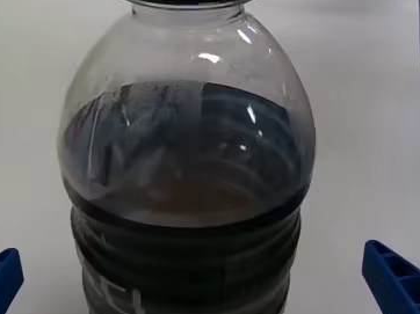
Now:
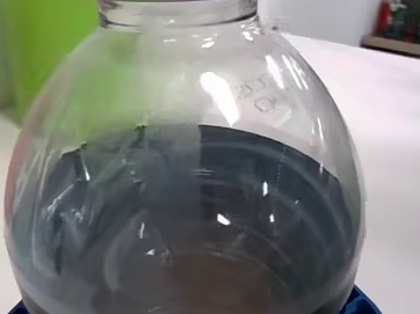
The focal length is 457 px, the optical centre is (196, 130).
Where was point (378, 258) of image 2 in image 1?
hidden
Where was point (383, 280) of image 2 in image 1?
hidden
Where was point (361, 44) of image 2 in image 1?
out of view
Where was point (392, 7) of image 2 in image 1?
out of view
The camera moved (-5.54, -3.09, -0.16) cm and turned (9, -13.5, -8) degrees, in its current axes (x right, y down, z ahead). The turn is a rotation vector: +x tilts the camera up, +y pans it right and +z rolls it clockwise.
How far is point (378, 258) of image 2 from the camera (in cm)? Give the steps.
Same point in image 1: hidden, so can't triangulate
Depth by eye ≈ 33.1 cm
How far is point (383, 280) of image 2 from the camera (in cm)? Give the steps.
Same point in image 1: hidden, so can't triangulate
Depth by eye ≈ 31.1 cm
